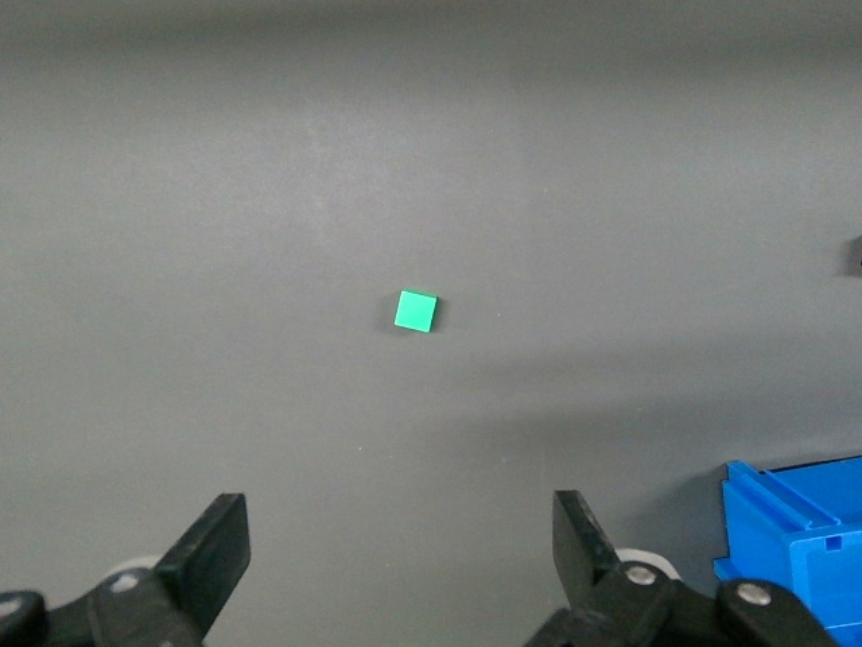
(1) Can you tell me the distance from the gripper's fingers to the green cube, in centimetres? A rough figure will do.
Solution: 39
